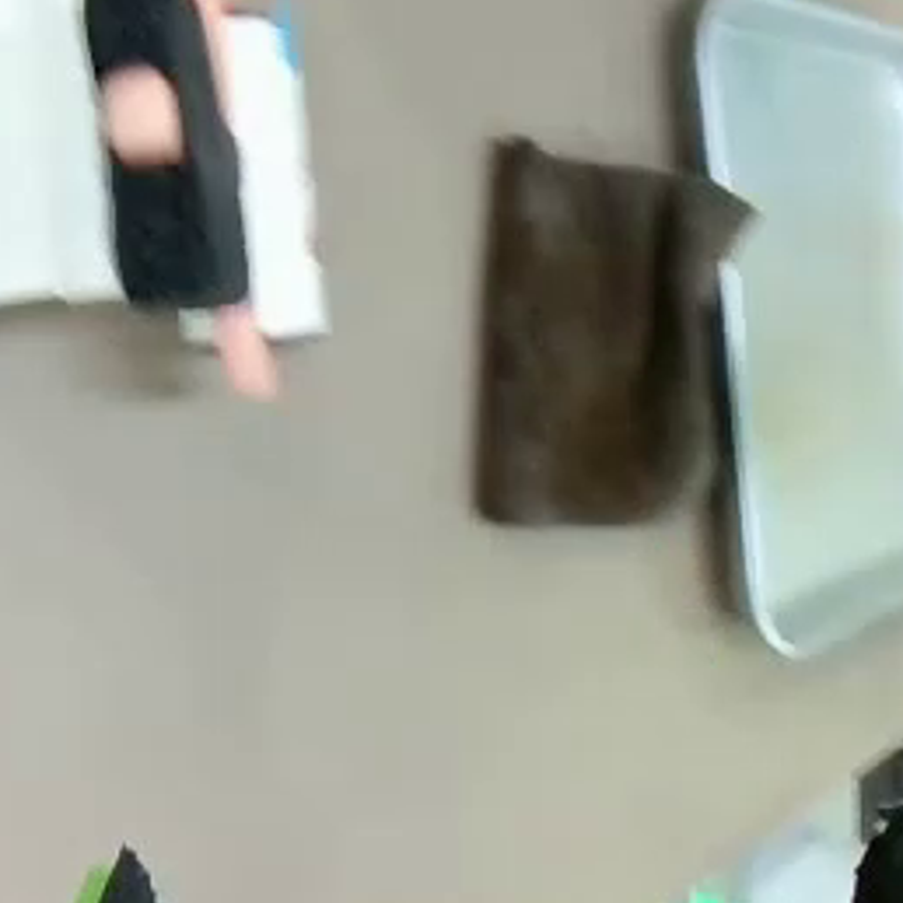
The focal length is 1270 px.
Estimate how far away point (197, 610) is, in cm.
43.7
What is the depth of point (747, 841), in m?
0.67
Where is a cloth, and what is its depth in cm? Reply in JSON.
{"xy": [600, 250], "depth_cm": 55.4}
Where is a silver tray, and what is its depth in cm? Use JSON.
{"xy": [827, 110], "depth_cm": 71.6}
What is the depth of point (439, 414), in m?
0.51
